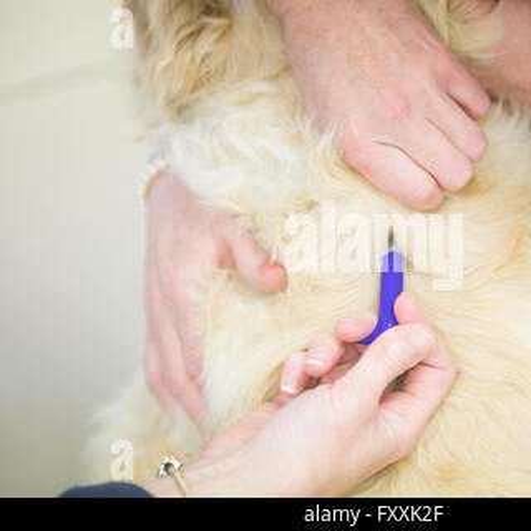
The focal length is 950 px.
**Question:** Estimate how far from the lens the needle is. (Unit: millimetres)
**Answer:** around 463 millimetres

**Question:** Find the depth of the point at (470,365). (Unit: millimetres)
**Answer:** around 457 millimetres

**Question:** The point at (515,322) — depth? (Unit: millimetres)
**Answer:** around 465 millimetres

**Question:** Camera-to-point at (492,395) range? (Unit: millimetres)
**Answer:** around 451 millimetres

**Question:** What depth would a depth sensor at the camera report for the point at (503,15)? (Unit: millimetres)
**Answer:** around 498 millimetres

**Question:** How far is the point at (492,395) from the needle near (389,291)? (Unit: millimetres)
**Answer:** around 71 millimetres

